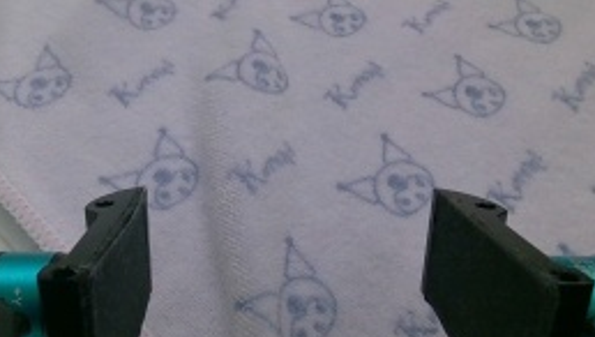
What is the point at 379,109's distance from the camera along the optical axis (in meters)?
0.182

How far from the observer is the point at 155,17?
0.658 feet

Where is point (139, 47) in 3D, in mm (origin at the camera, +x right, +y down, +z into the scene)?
(-61, -46, 189)

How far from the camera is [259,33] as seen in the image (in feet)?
0.658

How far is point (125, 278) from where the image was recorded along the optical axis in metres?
0.080

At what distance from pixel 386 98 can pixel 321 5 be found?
56mm

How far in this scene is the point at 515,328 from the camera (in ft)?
0.248

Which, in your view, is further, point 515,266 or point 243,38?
point 243,38

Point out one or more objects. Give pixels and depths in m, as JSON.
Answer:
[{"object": "towel", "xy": [351, 118], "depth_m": 0.177}]

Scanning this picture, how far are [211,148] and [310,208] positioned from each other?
0.038 metres

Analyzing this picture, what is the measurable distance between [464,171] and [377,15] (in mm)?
82

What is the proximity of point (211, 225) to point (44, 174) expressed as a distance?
0.056 m

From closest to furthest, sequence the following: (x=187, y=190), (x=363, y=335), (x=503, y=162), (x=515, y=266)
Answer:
(x=515, y=266) → (x=363, y=335) → (x=187, y=190) → (x=503, y=162)

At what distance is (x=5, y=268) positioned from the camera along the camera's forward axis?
73 mm

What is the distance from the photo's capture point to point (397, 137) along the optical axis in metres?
0.175

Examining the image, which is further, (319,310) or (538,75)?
(538,75)

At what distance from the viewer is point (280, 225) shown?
0.148m

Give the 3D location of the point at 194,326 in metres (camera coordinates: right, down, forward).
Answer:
(-0.027, 0.041, 0.126)
